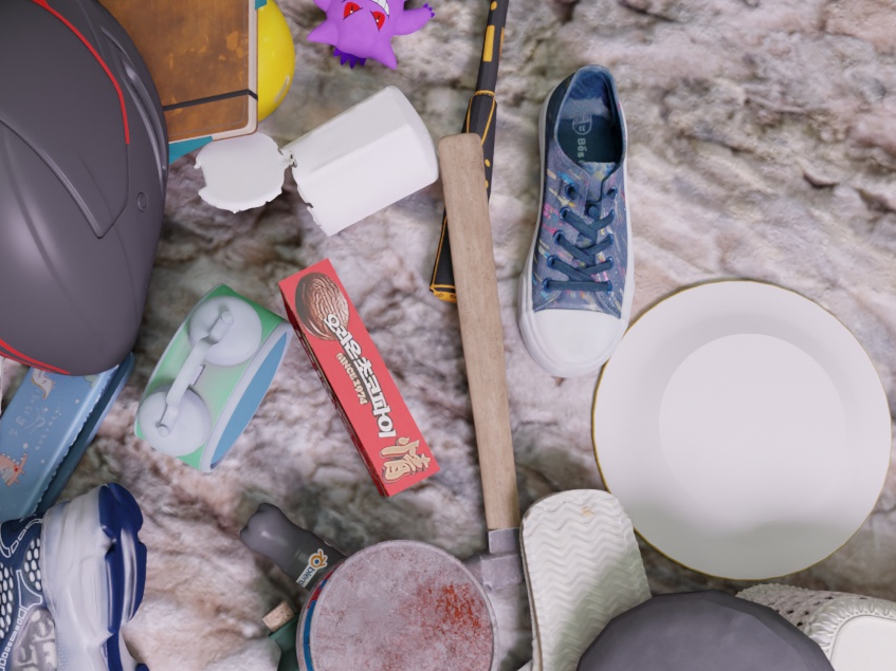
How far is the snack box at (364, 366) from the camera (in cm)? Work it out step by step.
Edges: (299, 271), (412, 485)
True span across the line of sight ≈ 16.8 cm
Span in the image = √((412 - 299)² + (485 - 271)²) = 242 px
Focal length ≈ 970 px
Distance = focal length · true span / span in the image = 970 · 16.8 / 242 = 67.3 cm
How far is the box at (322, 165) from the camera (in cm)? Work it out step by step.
Edges: (200, 198), (426, 127)
True span across the line of sight ≈ 17.1 cm
Span in the image = √((426 - 200)² + (198 - 127)²) = 237 px
Distance = focal length · true span / span in the image = 970 · 17.1 / 237 = 70.0 cm
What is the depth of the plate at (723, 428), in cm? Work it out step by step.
Edges: (590, 428), (891, 428)
True span across the line of sight ≈ 22.7 cm
Span in the image = 891 - 590 = 301 px
Distance = focal length · true span / span in the image = 970 · 22.7 / 301 = 73.2 cm
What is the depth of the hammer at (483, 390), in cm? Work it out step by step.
Edges: (463, 134), (498, 590)
True span across the line of sight ≈ 33.3 cm
Span in the image = √((498 - 463)² + (590 - 134)²) = 457 px
Distance = focal length · true span / span in the image = 970 · 33.3 / 457 = 70.7 cm
